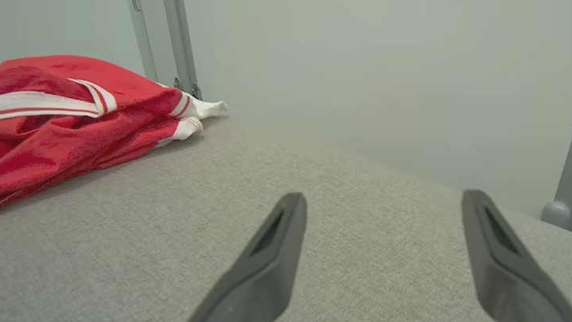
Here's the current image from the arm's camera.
> How much farther from the viewer is the surface at (247, 104) than the garment at (5, 142)?
(A) 67.3 centimetres
(B) 36.9 centimetres
(A)
